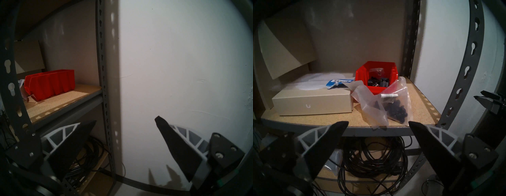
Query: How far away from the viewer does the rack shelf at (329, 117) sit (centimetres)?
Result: 19.4
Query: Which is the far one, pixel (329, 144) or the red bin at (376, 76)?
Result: red bin at (376, 76)
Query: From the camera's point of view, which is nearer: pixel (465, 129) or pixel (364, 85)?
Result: pixel (364, 85)
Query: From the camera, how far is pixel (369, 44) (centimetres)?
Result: 39.3
